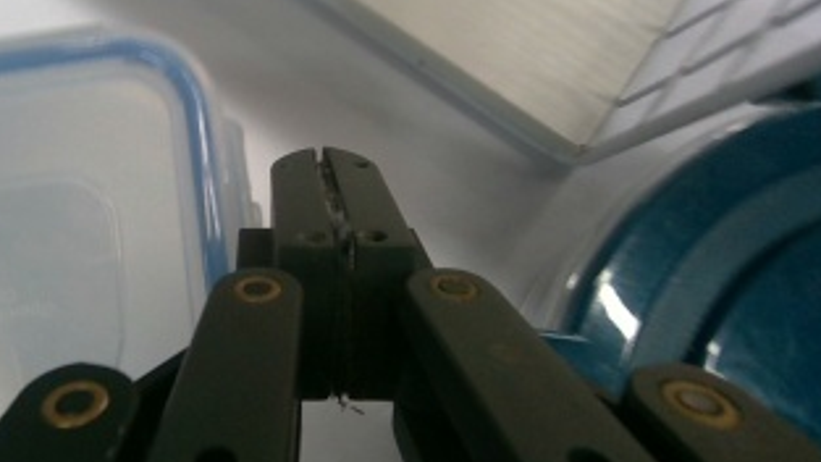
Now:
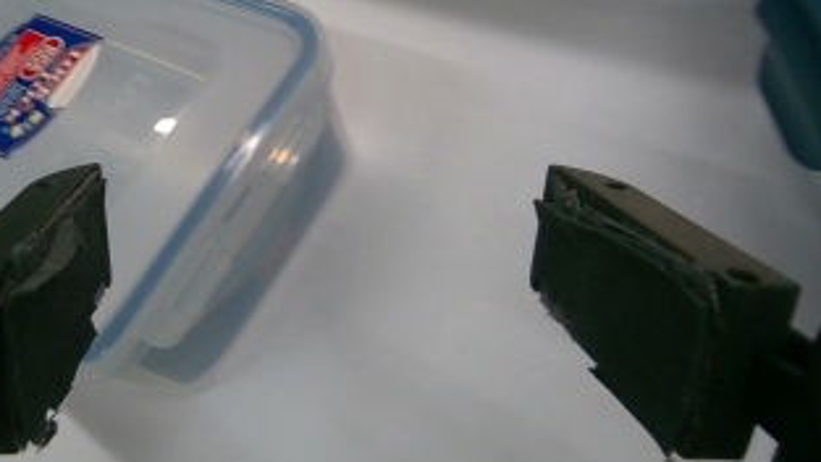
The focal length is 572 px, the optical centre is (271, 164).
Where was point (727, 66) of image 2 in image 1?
[476, 242]
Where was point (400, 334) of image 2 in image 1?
out of view
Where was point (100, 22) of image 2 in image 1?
out of view
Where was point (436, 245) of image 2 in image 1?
hidden
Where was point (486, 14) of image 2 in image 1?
[247, 92]
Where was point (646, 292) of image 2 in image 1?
on the gripper
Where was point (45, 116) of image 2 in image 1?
out of view
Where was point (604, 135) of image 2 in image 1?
hidden
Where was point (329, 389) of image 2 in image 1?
out of view
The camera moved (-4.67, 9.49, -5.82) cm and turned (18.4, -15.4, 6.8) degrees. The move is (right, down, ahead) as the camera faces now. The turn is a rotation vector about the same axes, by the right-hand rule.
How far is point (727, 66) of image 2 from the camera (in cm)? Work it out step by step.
Same point in image 1: (476, 242)
Lens distortion: small
With the camera's turn undone = (476, 242) rotated by (-18.4, 15.4, -6.8) degrees = (733, 433)
Shift in y = 433 - 66 = 367 px
Pixels from centre = 433 - 164 = 269 px
Depth = (focal length · move down - pixels from centre · move ahead) / shift = (572 · 9.49 - 269 · (-5.82)) / 367 = (5428.28 - (-1565.58)) / 367 = 6993.86 / 367 = 19.1 cm
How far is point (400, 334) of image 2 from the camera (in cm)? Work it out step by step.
Same point in image 1: out of view, so can't triangulate
Estimated depth ≈ 18.5 cm
